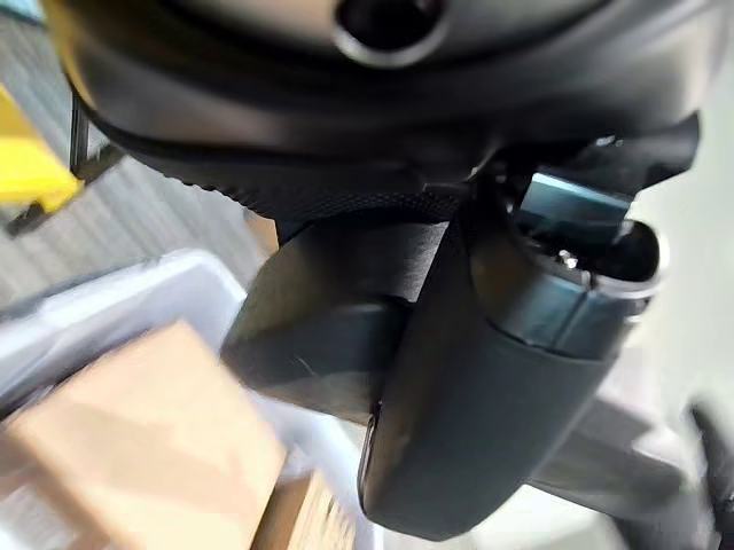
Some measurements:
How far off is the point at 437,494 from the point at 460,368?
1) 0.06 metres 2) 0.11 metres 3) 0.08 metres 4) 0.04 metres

4

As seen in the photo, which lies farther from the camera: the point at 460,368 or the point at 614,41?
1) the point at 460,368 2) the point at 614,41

1

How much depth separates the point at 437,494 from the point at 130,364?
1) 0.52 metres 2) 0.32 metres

2

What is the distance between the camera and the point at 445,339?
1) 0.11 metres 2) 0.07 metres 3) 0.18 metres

2

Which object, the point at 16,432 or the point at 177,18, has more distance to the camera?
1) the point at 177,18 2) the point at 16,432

2

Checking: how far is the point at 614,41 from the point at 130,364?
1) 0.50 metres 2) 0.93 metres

1

